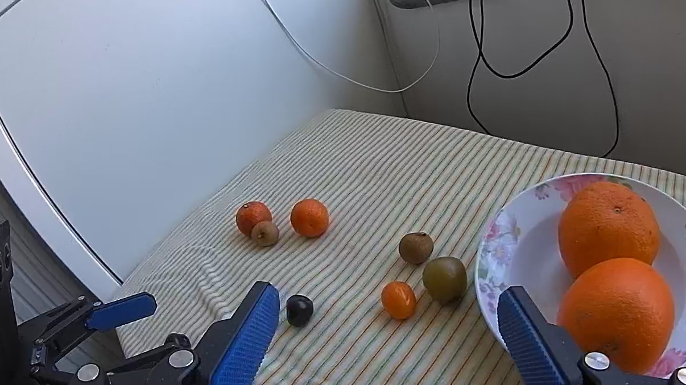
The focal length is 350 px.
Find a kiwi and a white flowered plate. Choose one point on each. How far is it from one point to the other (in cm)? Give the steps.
Kiwi: pixel (445, 275), depth: about 23.1 cm
White flowered plate: pixel (517, 250), depth: about 23.5 cm
Offset in the image plane: about 5.6 cm
Depth offset = 23.5 - 23.1 = 0.4 cm
Distance = sqrt(offset in the image plane^2 + depth offset^2) = sqrt(5.6^2 + 0.4^2) = 5.6 cm
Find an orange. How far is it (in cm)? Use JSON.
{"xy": [606, 221], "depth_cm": 17.8}
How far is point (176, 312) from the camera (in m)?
0.295
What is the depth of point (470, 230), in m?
0.288
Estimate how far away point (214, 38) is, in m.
0.399
